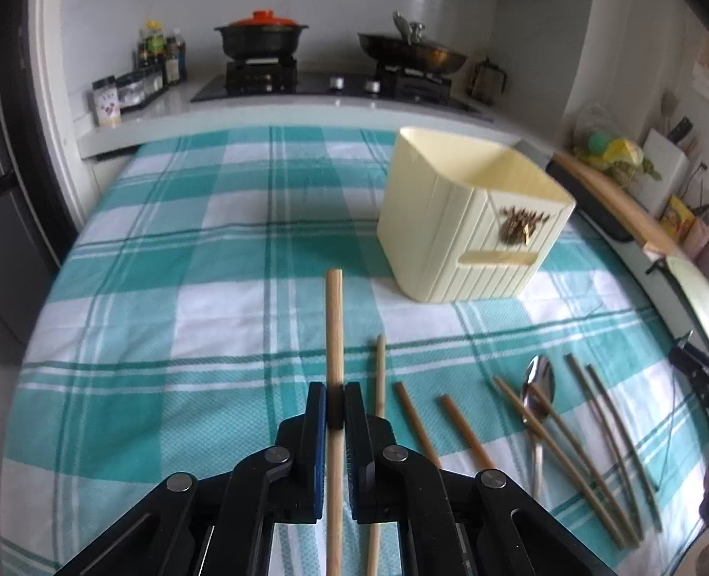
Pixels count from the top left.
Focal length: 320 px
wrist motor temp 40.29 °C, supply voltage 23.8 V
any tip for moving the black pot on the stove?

use the side handles, it may be hot

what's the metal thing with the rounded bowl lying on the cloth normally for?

scooping or stirring food

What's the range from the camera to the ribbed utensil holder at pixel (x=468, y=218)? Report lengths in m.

0.225

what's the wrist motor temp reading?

The wrist motor temp is 40.29 °C.

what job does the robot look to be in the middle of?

picking up chopsticks, likely to put away

